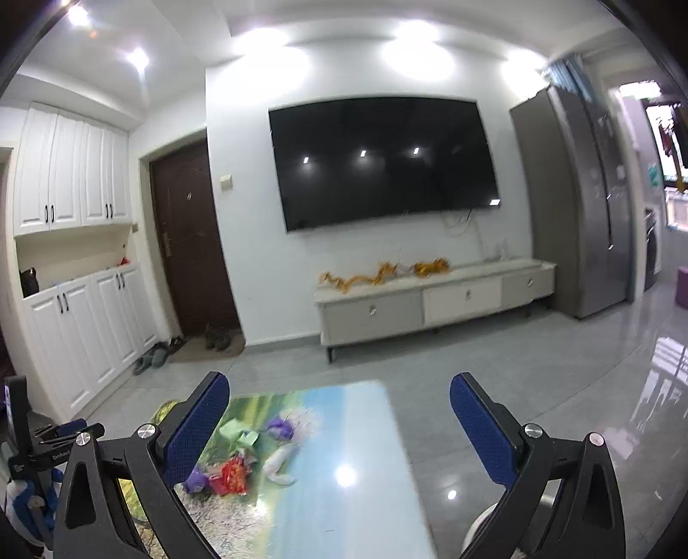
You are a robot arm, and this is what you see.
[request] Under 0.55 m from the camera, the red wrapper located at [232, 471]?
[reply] Yes
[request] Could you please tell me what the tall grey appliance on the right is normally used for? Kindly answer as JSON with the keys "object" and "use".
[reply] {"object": "fridge", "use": "keeping food and drinks cold"}
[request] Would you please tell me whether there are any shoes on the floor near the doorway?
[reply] Yes, there are shoes on the floor near the doorway.
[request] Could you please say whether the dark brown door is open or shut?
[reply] Shut
